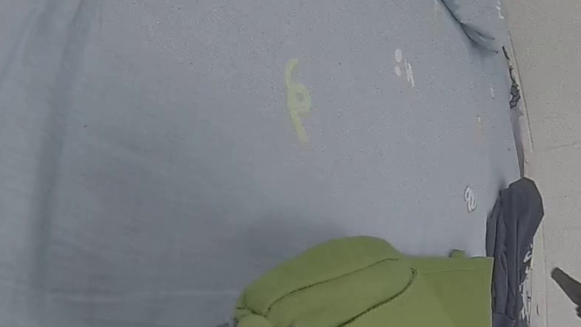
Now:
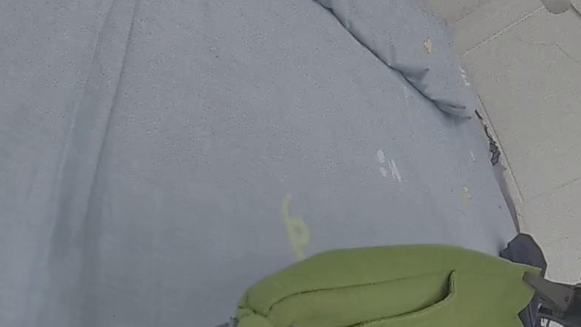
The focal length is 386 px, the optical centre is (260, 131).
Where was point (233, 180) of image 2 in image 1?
[237, 28]
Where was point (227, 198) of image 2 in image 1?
[228, 42]
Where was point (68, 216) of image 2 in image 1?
[55, 19]
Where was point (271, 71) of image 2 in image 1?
out of view
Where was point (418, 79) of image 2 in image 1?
out of view
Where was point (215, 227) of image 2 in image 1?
[210, 66]
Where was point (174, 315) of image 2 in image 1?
[151, 141]
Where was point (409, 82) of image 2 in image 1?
out of view
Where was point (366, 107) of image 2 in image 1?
[391, 5]
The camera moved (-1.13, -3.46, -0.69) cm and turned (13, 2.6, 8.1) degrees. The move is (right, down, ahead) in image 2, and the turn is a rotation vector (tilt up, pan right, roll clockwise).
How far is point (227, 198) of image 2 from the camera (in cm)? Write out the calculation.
Match in image 1: (228, 42)
Lens distortion: small
With the camera's turn undone = (228, 42) rotated by (-13, -2.6, -8.1) degrees = (205, 137)
Shift in y = 137 − 198 = -61 px
Pixels from centre = 137 − 131 = 6 px
Depth = (focal length × move down − pixels from centre × move ahead) / shift = (386 × (-3.46) − 6 × (-0.69)) / (-61) = (-1335.56 − (-4.14)) / (-61) = -1331.42 / (-61) = 21.8 cm
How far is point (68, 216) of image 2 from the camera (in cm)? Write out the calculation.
Match in image 1: (55, 19)
Lens distortion: too large to triangulate
Depth by eye ≈ 14.3 cm
